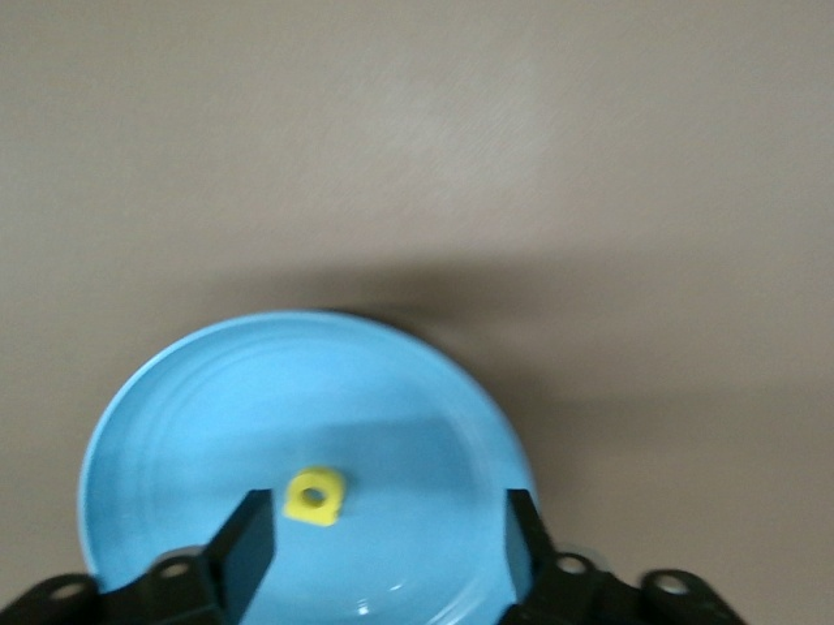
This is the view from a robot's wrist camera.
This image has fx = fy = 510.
Query: How much should the claw move across and up or down to aim at the blue plate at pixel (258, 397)?
Result: 6.3cm to the left / 2.1cm up
Query: Along the gripper's pointing direction, how far is the fingertip plane from the blue plate?
Result: about 6.4cm
